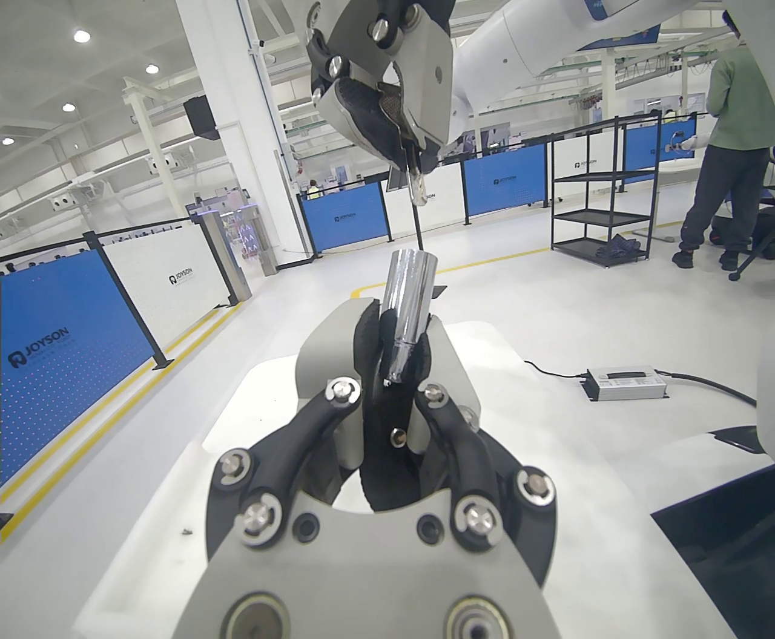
Depth of the shiny metal cylinder from the viewer?
A. 160mm B. 112mm
B
What would a ruler say the shiny metal cylinder is, lengthwise?
A. 51mm B. 28mm
A
Any idea how wide the shiny metal cylinder is, in millimetres?
18mm
